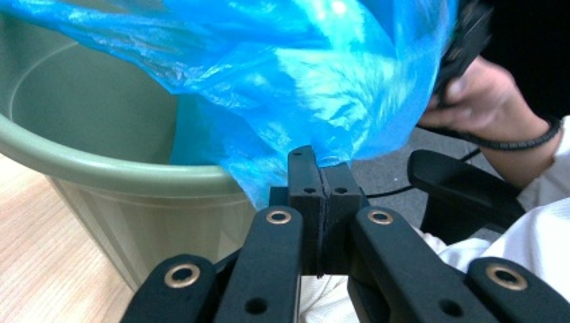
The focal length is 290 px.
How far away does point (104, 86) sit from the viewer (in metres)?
0.226

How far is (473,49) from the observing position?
8.79 inches

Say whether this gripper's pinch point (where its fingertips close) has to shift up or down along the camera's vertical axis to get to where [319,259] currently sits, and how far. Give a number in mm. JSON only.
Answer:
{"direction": "down", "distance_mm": 21}

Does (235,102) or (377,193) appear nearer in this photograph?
(235,102)

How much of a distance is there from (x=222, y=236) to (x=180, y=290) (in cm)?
10.1

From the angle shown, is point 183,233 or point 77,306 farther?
point 77,306

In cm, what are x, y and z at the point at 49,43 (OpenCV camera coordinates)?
(-15.6, -7.8, 19.1)

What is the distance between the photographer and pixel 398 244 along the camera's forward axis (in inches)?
2.51

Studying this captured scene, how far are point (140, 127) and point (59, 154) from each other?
157mm

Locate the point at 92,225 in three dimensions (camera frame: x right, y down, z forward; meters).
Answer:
(-0.104, 0.034, 0.155)

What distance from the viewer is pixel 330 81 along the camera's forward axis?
117 mm

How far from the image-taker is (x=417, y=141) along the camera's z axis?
4.860 feet

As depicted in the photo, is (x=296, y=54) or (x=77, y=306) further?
(x=77, y=306)

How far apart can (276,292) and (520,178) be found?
1.563ft

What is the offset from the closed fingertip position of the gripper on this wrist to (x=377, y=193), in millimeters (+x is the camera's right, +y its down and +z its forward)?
(386, 127, 1143)

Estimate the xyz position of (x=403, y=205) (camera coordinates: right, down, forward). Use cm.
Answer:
(51.0, 18.6, 125.1)

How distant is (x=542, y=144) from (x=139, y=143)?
442 mm

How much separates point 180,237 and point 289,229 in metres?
0.092

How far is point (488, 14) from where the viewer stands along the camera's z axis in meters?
0.213

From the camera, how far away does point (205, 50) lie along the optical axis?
117 mm

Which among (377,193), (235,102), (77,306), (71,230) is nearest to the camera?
(235,102)

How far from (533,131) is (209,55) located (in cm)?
38.0

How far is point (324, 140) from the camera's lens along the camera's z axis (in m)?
0.110

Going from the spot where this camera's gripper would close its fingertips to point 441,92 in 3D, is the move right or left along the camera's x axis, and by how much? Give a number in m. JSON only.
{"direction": "right", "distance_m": 0.123}

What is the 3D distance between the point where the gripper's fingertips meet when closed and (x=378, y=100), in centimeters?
4.8

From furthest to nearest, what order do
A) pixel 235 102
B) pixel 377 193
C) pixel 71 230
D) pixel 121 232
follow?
pixel 377 193
pixel 71 230
pixel 121 232
pixel 235 102

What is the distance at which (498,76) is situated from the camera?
27.2 cm
